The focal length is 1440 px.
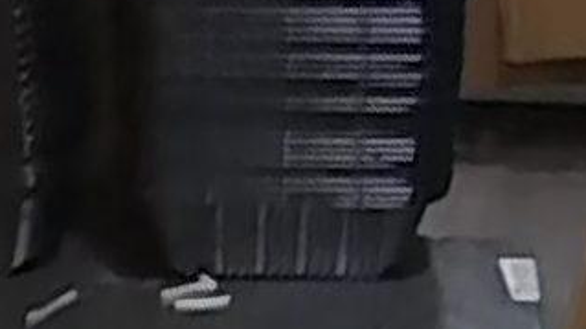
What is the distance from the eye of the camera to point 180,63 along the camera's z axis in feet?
2.405

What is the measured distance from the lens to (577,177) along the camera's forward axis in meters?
2.578

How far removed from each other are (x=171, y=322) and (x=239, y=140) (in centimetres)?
11.0

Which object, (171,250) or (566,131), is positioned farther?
(566,131)

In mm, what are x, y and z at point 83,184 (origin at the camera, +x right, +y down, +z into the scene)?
(-118, 12, 807)

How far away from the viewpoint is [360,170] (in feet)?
2.511

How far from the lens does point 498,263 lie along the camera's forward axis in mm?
851

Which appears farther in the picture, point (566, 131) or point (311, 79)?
point (566, 131)

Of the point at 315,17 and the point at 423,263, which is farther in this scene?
the point at 423,263

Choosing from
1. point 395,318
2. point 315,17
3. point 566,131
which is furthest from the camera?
point 566,131

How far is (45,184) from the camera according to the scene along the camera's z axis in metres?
0.806

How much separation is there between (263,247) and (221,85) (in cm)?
11.3

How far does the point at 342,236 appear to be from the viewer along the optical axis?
80.9 centimetres

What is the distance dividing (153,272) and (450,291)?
6.64 inches

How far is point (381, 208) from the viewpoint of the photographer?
2.551 ft

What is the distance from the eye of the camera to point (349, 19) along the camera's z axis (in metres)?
0.721

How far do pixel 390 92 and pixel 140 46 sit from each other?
0.132 meters

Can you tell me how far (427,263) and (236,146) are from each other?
0.146 meters

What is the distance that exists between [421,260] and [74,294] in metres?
0.200

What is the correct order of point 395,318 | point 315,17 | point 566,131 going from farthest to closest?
point 566,131 → point 395,318 → point 315,17

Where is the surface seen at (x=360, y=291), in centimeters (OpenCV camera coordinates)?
(3.8, 7.1, 81.8)

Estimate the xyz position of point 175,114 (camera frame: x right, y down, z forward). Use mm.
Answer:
(-62, -26, 751)

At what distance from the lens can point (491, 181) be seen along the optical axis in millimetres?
2772
